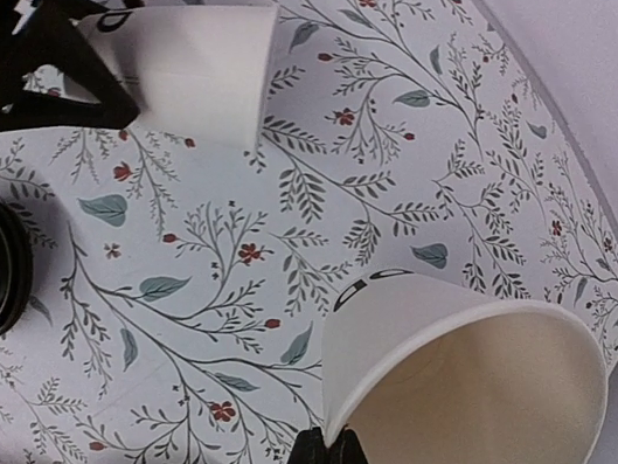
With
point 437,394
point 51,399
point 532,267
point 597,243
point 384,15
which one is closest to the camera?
point 437,394

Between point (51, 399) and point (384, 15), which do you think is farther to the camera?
point (384, 15)

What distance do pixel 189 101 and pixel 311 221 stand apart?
0.382ft

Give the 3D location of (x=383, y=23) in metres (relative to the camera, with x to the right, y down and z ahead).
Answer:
(0.058, -0.164, 0.280)

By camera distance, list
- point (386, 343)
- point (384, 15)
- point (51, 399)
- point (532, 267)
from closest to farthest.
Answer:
point (386, 343) → point (51, 399) → point (384, 15) → point (532, 267)

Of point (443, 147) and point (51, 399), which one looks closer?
point (51, 399)

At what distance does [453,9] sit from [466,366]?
299 mm

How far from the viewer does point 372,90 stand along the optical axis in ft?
0.902

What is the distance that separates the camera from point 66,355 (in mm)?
216

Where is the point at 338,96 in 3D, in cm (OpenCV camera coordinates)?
(2.0, -9.5, 26.8)

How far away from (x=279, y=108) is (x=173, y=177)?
0.273 feet

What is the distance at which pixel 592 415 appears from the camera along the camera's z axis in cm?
9.3

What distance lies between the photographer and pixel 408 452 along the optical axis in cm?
13.4

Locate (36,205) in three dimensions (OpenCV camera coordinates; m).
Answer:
(-0.175, -0.018, 0.215)

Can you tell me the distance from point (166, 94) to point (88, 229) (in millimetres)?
108

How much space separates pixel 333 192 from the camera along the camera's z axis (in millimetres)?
264

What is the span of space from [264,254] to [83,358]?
0.138 metres

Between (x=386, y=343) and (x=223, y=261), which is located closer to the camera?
(x=386, y=343)

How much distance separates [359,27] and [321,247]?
16.9cm

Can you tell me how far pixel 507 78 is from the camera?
1.017 feet

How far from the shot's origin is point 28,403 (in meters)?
0.206

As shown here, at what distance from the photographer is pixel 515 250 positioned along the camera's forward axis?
303mm

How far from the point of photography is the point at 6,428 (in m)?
0.199
